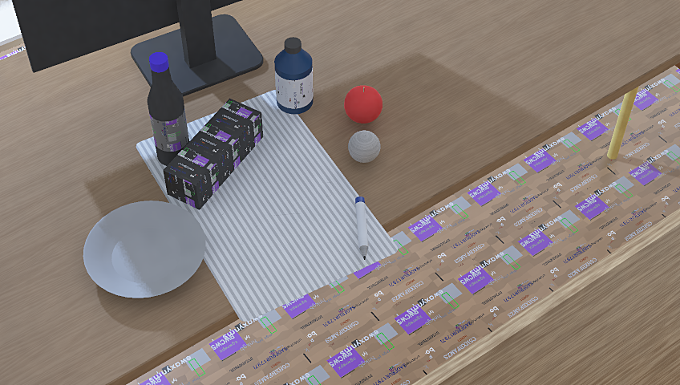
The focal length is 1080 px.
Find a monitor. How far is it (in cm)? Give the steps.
Position in the image: (127, 19)
Edges: (26, 48), (257, 48)
Apparent size = 257 - 26 = 231 px
Actual size ≈ 44.3 cm
Distance = focal length · actual size / apparent size = 1080 · 44.3 / 231 = 207.1 cm
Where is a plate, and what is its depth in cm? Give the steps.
Position in the image: (144, 249)
Edges: (84, 255), (204, 243)
Apparent size = √((204 - 84)² + (255 - 243)²) = 121 px
Actual size ≈ 19.5 cm
Distance = focal length · actual size / apparent size = 1080 · 19.5 / 121 = 174.0 cm
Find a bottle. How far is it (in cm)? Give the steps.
Position in the image: (166, 111)
Edges: (149, 111), (184, 105)
Apparent size = √((184 - 149)² + (111 - 105)²) = 36 px
Actual size ≈ 5.8 cm
Distance = focal length · actual size / apparent size = 1080 · 5.8 / 36 = 174.0 cm
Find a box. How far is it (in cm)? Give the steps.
Position in the image: (213, 153)
Edges: (174, 198), (252, 108)
Apparent size = √((252 - 174)² + (198 - 108)²) = 119 px
Actual size ≈ 21.0 cm
Distance = focal length · actual size / apparent size = 1080 · 21.0 / 119 = 190.6 cm
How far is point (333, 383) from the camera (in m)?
2.496
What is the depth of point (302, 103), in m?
1.964
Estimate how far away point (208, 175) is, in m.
1.809
